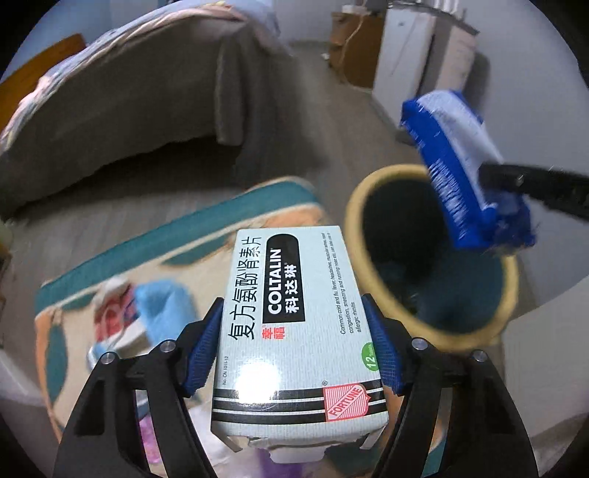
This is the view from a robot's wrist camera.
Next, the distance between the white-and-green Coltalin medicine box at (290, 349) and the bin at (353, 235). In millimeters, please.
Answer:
Roughly 156 mm.
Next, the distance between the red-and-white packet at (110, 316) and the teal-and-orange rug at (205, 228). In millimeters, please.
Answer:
Roughly 156 mm.
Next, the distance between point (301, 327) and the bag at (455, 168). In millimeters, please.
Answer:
Roughly 134 mm.
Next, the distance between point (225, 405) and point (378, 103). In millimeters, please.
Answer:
Roughly 1178 mm.
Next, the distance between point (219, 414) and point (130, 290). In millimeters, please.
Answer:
Roughly 197 mm.
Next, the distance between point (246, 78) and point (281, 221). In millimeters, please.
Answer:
Roughly 374 mm.
